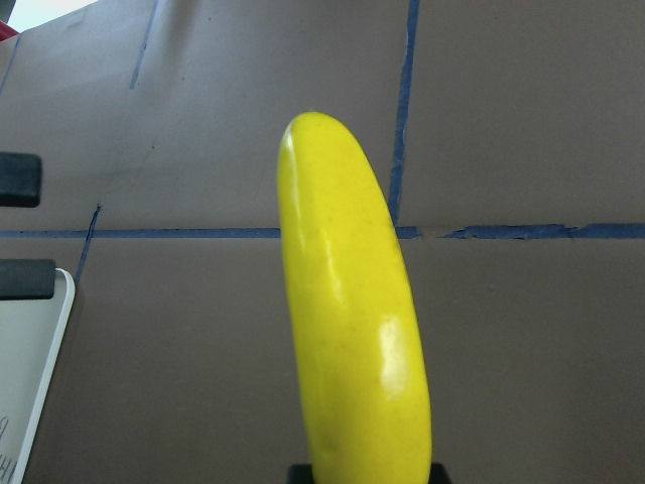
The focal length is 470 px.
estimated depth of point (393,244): 15 cm
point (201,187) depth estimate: 51 cm
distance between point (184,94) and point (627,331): 51 cm
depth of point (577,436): 28 cm
